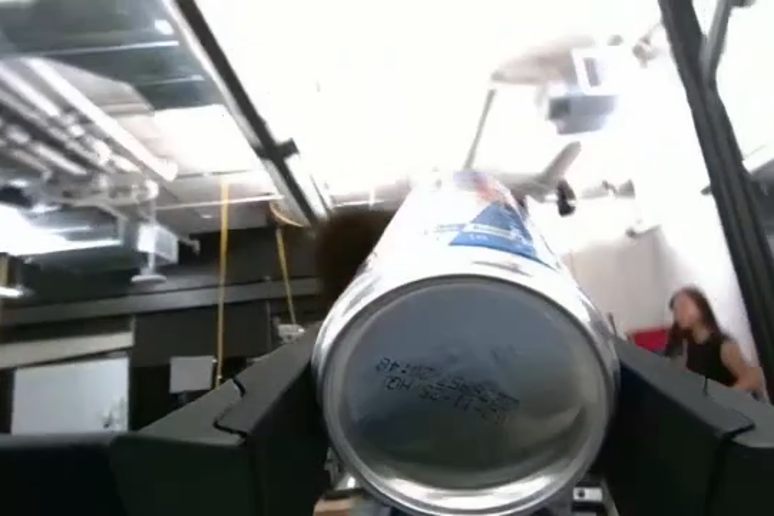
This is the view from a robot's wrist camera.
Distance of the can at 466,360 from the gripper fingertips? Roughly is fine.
3 cm
